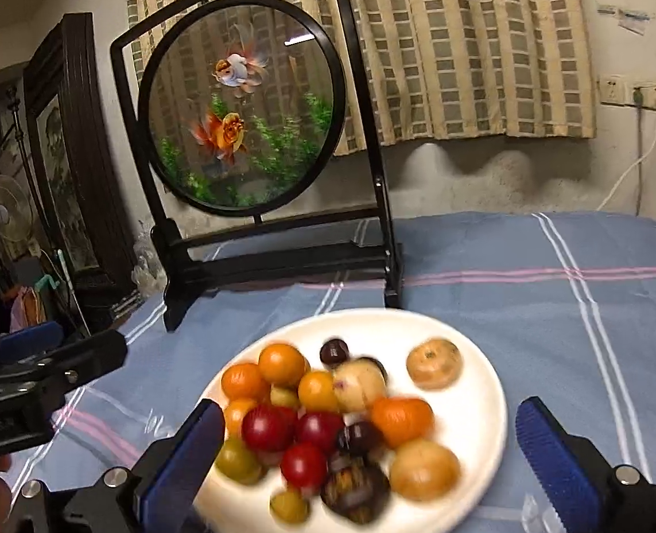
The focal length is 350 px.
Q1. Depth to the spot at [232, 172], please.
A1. 452 mm

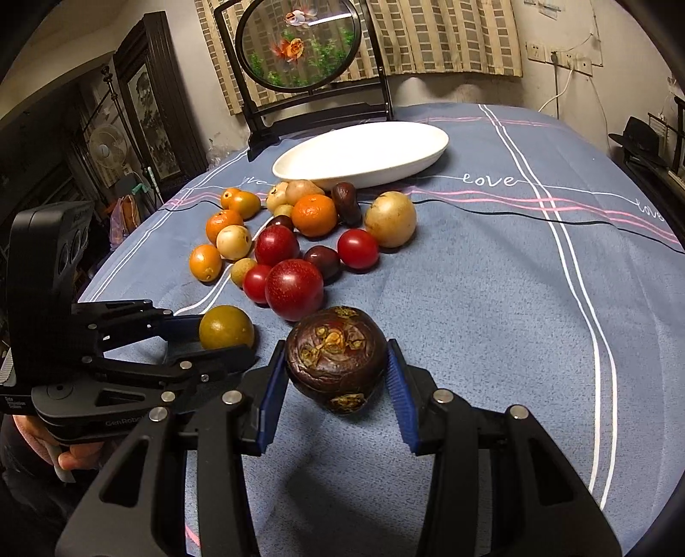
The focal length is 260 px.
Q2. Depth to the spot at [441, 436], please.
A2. 62 mm

